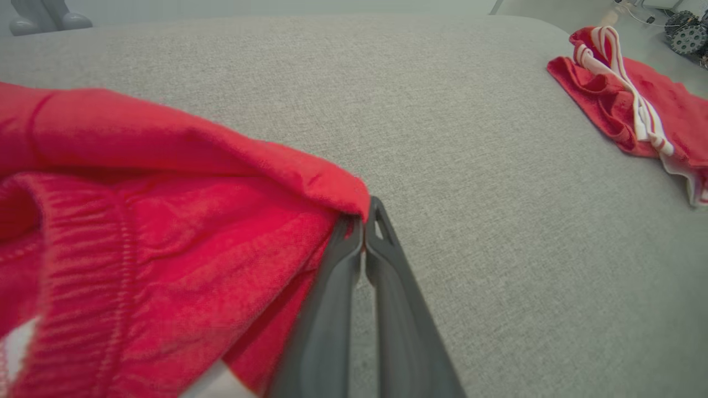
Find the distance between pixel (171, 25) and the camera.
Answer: It's 8.7 inches away.
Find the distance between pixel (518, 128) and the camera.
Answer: It's 8.5 inches away.
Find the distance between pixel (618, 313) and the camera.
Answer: It's 6.0 inches away.
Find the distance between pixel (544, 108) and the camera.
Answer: It's 9.6 inches away.
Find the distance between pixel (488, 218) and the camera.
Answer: It's 6.3 inches away.
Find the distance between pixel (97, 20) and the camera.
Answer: It's 16.7 inches away.
